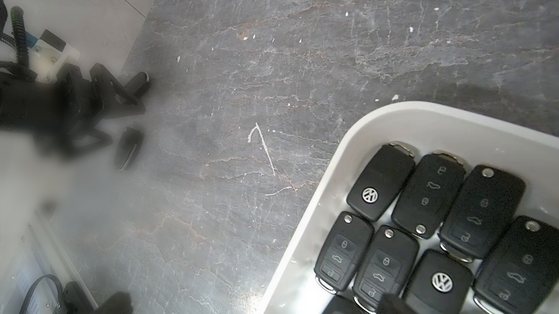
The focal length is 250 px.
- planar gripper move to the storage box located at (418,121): Right by 0.12 m, then up by 0.03 m
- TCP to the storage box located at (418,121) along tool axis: 0.12 m
